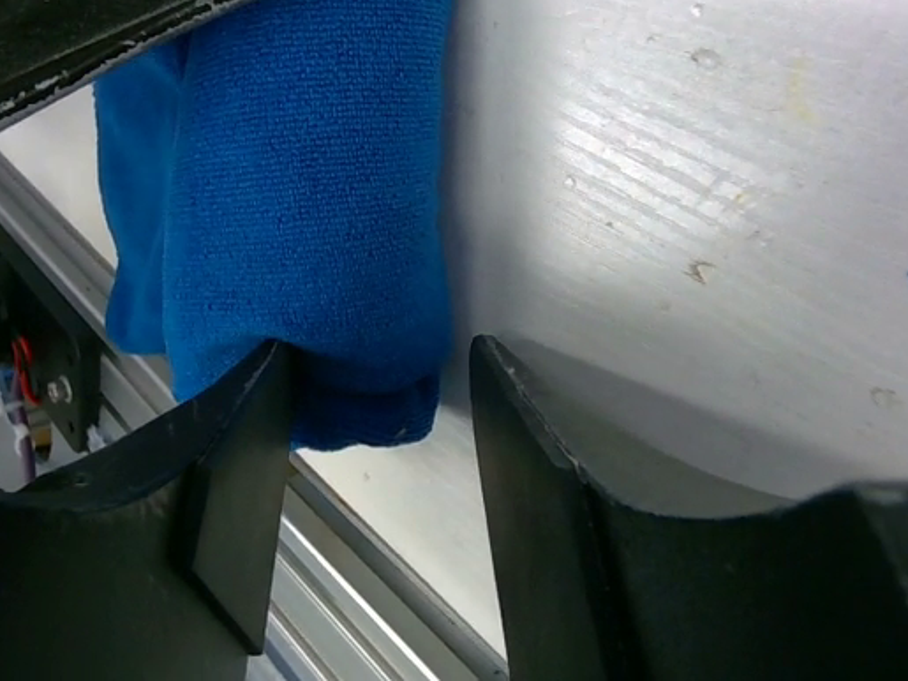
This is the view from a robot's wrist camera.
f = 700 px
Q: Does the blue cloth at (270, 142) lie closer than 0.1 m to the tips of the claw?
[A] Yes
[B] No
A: [A]
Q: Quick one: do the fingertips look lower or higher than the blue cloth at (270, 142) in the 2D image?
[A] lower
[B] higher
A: [A]
